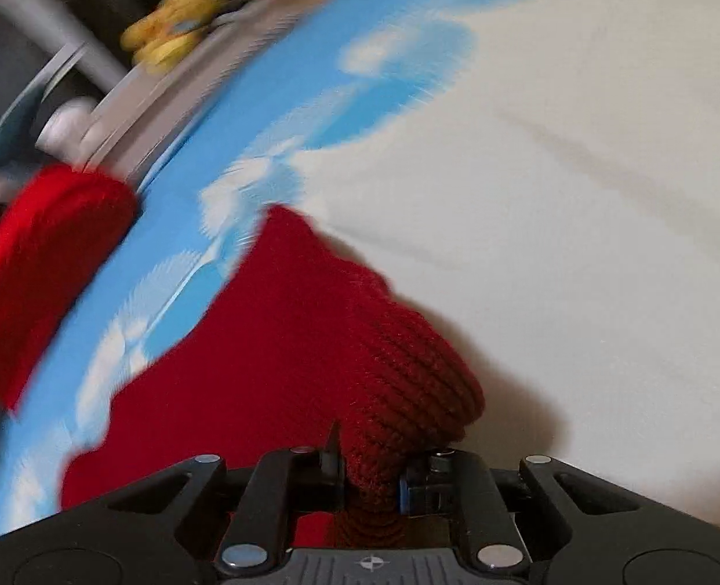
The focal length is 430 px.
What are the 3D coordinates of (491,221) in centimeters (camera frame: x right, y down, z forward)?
(7.8, -4.3, 24.7)

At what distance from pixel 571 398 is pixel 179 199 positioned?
718 mm

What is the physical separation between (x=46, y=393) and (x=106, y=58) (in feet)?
6.045

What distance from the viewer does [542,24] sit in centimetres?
36.6

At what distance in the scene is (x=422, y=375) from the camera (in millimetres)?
116

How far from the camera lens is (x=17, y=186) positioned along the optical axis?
29.58 inches

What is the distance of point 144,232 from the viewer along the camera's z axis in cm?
74.8

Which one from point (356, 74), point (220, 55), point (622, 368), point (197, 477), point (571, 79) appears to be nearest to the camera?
point (197, 477)

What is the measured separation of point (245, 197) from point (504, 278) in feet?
1.244

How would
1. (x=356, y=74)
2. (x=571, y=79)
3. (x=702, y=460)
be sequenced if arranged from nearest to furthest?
(x=702, y=460)
(x=571, y=79)
(x=356, y=74)

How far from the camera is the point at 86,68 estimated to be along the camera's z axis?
1.632 meters

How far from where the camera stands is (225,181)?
596mm

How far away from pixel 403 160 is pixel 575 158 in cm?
14.8

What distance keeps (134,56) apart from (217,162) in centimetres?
173.4

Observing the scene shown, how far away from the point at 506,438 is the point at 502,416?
0.011 meters

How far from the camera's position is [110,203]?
752 mm

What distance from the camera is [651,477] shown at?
121 mm

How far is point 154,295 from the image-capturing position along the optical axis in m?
0.519

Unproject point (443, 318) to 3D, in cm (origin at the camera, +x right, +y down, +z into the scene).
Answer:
(4.4, 1.3, 22.6)

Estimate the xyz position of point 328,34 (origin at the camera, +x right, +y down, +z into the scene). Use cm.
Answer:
(-7.4, -57.8, 84.4)

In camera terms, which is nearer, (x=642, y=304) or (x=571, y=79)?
(x=642, y=304)

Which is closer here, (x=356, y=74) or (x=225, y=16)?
(x=356, y=74)

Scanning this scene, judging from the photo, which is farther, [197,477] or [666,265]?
[666,265]
